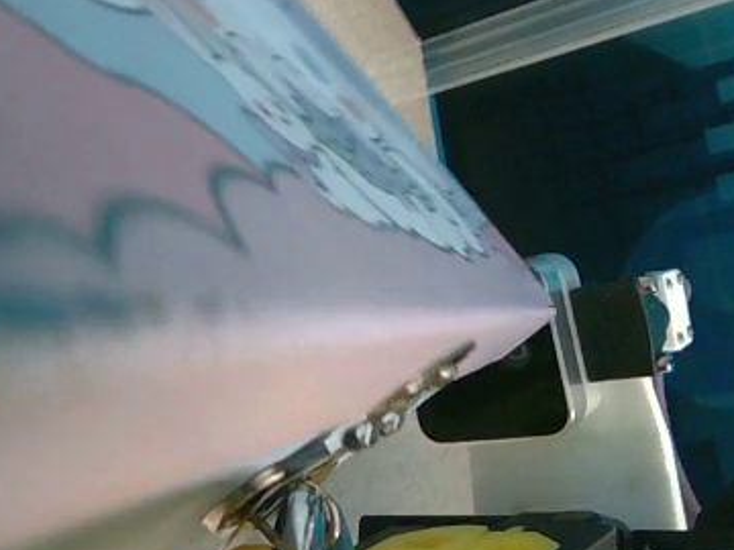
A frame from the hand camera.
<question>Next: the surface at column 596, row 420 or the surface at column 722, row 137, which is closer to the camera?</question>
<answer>The surface at column 596, row 420.</answer>
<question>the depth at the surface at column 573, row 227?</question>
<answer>72.6 cm.</answer>
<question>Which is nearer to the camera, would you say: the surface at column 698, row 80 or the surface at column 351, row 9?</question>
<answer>The surface at column 351, row 9.</answer>
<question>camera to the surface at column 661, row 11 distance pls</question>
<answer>73.2 cm.</answer>
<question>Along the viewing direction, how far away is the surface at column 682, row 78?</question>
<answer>72.4 cm.</answer>
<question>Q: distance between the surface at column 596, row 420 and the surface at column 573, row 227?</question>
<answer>55.2 cm.</answer>
